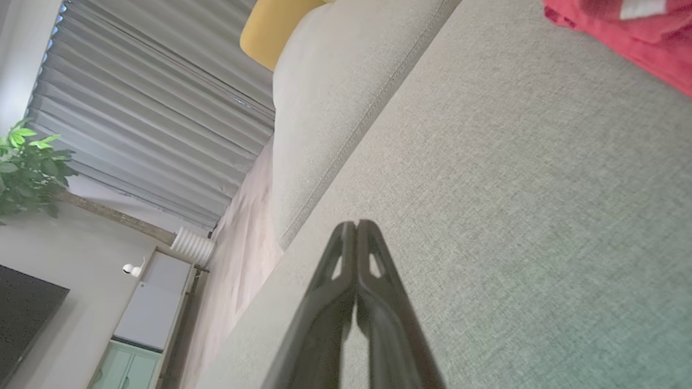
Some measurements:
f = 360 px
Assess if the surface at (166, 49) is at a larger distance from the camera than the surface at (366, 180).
Yes

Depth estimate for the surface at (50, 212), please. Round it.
118 inches

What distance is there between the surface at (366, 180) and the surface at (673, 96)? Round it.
9 inches

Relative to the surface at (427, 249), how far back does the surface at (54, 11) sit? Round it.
109 inches

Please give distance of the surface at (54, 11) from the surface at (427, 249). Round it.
159 inches

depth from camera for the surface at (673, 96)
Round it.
5 inches

